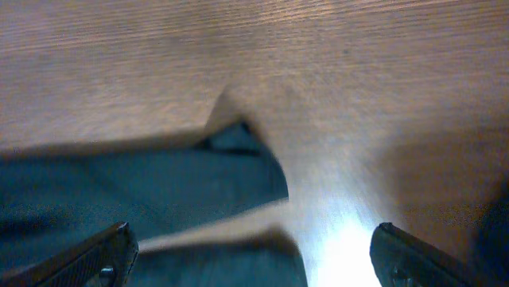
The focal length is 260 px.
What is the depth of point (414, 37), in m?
0.176
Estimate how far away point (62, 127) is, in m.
0.202
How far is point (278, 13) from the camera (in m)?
0.180
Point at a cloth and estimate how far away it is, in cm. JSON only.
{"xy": [169, 190], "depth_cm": 19.8}
